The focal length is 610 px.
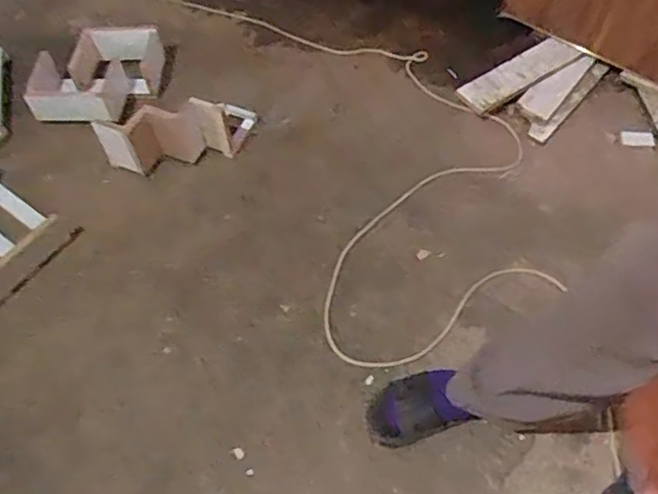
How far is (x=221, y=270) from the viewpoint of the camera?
1.33 m

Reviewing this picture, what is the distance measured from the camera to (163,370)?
1.21 m

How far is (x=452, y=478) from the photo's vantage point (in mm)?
1111

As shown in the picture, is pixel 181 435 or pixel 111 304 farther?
pixel 111 304

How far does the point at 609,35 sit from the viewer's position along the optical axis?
1.55 meters

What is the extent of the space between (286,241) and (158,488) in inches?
22.39

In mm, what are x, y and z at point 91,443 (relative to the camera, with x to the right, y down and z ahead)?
(-437, 361, 1121)

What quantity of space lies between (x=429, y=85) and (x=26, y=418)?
1217 mm

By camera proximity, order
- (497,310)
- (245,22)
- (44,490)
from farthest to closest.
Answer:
(245,22) → (497,310) → (44,490)

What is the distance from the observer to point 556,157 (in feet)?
4.85

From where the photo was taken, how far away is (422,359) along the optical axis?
1.22 meters

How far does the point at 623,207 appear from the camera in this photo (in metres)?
1.38

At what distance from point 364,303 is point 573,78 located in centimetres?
82.0

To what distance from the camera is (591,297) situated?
121.5 centimetres

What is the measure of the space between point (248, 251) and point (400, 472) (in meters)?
0.56

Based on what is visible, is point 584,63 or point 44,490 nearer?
point 44,490

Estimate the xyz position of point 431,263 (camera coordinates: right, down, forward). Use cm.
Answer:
(22.6, 3.7, 134.7)

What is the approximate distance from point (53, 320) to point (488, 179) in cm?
100.7

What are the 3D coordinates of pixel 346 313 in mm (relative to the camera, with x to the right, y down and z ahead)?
(37, 140, 1285)

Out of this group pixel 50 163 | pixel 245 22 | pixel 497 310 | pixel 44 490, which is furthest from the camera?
pixel 245 22

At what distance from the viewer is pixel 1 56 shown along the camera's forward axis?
5.599 ft

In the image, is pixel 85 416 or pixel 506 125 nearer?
pixel 85 416

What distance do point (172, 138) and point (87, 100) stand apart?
0.27 meters
